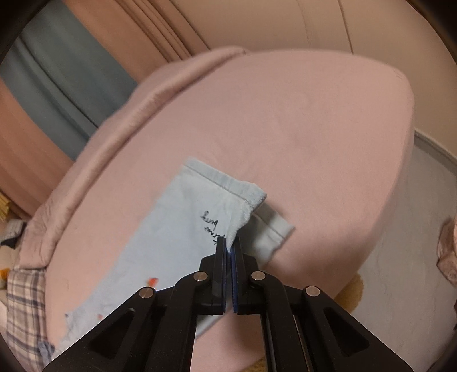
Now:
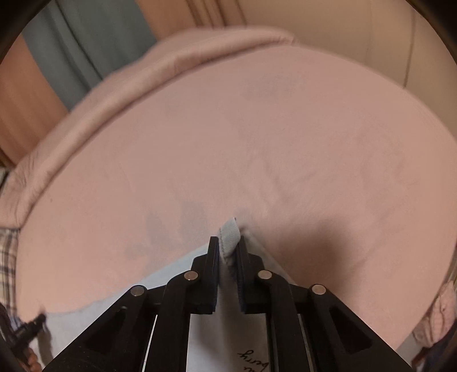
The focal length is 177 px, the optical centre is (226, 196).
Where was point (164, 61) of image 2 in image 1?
[146, 99]
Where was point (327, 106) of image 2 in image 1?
[260, 84]
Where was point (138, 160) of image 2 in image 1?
[143, 164]
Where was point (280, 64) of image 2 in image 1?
[231, 73]
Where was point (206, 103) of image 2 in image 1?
[183, 116]
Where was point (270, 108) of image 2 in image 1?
[223, 101]
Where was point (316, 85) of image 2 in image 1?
[254, 76]
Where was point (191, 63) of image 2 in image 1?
[167, 95]
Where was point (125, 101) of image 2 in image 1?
[124, 136]
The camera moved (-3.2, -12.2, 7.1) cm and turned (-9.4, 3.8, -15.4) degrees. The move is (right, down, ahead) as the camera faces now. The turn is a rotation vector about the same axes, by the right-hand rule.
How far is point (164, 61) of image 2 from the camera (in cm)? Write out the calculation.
In image 1: (146, 99)
Lens distortion: too large to triangulate
Depth by eye ~ 38.3 cm
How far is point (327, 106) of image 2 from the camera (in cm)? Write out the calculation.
In image 1: (260, 84)
Lens distortion: too large to triangulate
Depth by eye ~ 20.5 cm
